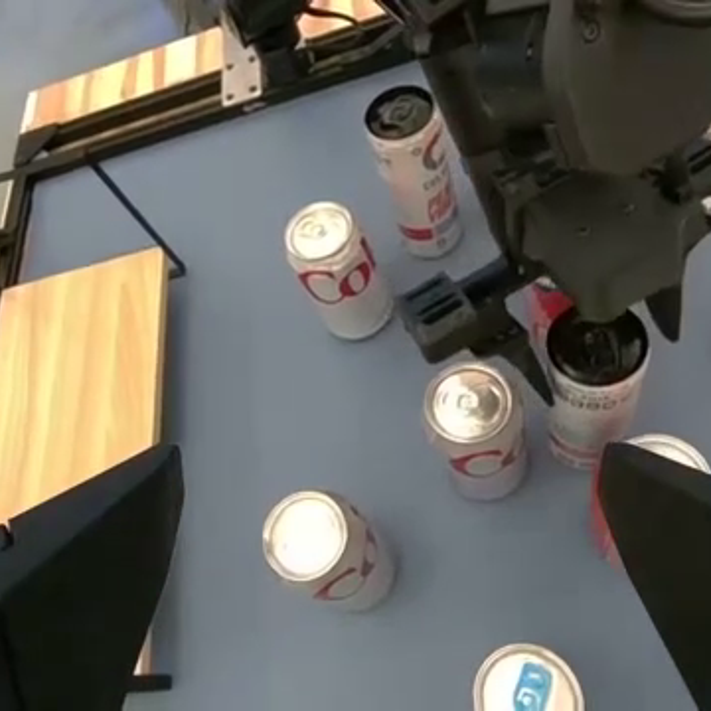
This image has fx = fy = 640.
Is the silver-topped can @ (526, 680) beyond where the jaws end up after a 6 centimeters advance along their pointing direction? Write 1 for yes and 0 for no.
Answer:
1
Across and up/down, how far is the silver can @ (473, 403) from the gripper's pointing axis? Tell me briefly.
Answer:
Shift 7.8 centimeters right and 10.7 centimeters down.
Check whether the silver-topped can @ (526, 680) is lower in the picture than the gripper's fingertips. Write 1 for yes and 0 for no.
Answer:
1.
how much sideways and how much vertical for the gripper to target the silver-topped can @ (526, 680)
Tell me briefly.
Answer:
Translate 8.4 centimeters right and 19.5 centimeters down.
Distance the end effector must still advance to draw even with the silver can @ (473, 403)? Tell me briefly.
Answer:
Something like 27.4 centimeters.
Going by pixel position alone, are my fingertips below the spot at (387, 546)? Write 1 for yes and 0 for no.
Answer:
0.
